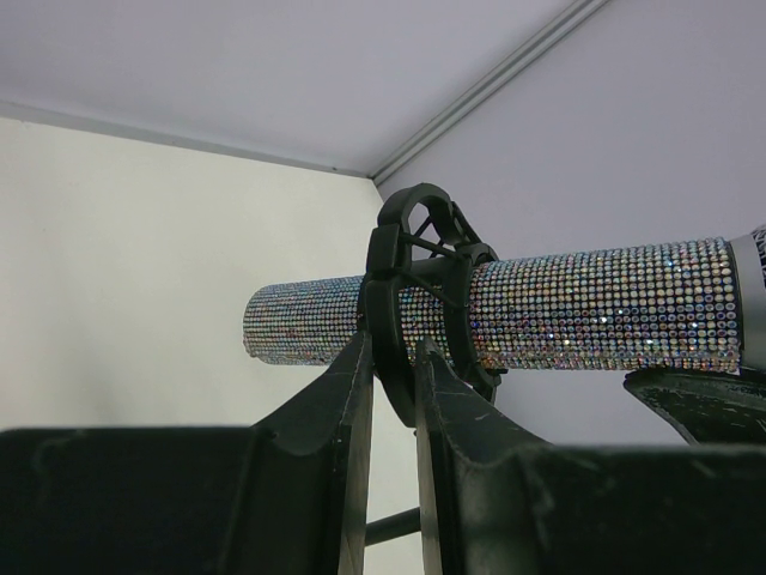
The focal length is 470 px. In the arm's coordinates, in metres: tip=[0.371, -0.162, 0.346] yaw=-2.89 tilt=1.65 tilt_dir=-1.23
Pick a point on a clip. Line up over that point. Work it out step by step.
Clip: at (384, 324)
Spot straight below the gripper: (392, 348)
Error right in the image ≈ -0.006 m
Error up in the image ≈ 0.004 m
Image right, in the arm's axes = (cos(yaw), sin(yaw)) = (cos(-2.89), sin(-2.89)) = (-0.969, -0.249)
Image up, in the arm's axes = (-sin(yaw), cos(yaw)) = (0.249, -0.969)
Move = error right * image right + error up * image up = -0.006 * (-0.969, -0.249) + 0.004 * (0.249, -0.969) = (0.007, -0.002) m
Target = tip + move = (0.371, -0.162) + (0.007, -0.002) = (0.378, -0.164) m
Length of the move = sqrt(0.007^2 + (-0.002)^2) = 0.007 m
Lined up before the move (within 0.02 m)? 0.007 < 0.02, so yes
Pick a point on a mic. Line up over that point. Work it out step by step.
Mic: at (573, 307)
Spot straight below the gripper: (392, 348)
Error right in the image ≈ 0.032 m
Error up in the image ≈ 0.006 m
Image right, in the arm's axes = (cos(yaw), sin(yaw)) = (cos(-2.89), sin(-2.89)) = (-0.969, -0.249)
Image up, in the arm's axes = (-sin(yaw), cos(yaw)) = (0.249, -0.969)
Move = error right * image right + error up * image up = 0.032 * (-0.969, -0.249) + 0.006 * (0.249, -0.969) = (-0.030, -0.014) m
Target = tip + move = (0.371, -0.162) + (-0.030, -0.014) = (0.341, -0.176) m
Length of the move = sqrt((-0.030)^2 + (-0.014)^2) = 0.033 m
Lined up before the move (within 0.02 m)? 0.033 >= 0.02, so no
